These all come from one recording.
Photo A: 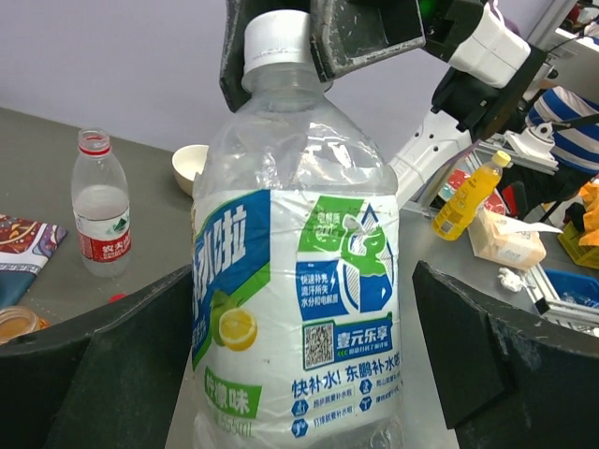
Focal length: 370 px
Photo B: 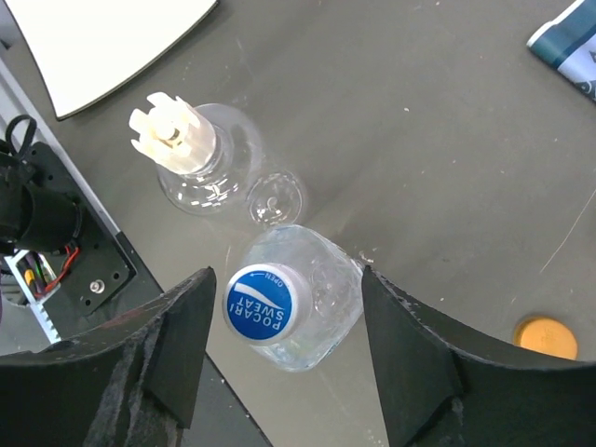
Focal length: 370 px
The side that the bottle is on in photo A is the left.
